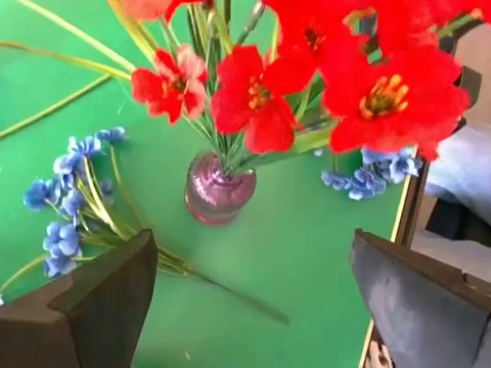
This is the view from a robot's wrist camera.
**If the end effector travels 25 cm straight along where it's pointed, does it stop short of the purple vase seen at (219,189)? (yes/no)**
no

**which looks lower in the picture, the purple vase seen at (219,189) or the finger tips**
the finger tips

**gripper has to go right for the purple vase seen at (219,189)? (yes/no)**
no

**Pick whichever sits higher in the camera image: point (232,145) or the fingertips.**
point (232,145)

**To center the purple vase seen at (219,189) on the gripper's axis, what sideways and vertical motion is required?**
1.7 cm to the left, 3.8 cm down

